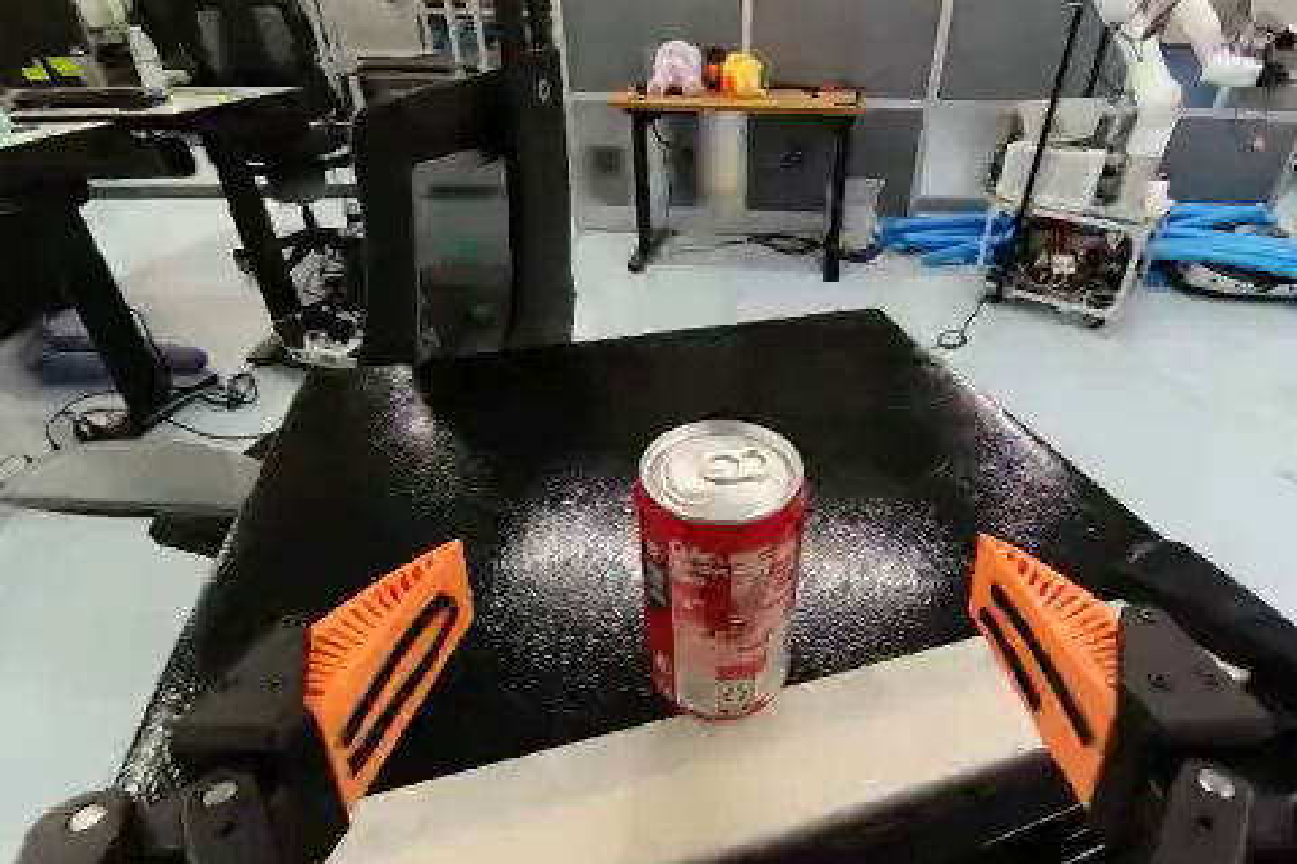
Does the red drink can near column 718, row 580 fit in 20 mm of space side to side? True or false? False
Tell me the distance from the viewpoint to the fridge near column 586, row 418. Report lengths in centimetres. 43.4 cm
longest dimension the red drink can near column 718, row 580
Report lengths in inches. 4.4 in
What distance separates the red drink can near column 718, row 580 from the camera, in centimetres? 20.9 cm
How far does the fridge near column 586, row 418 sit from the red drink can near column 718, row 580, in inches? 9.8 in
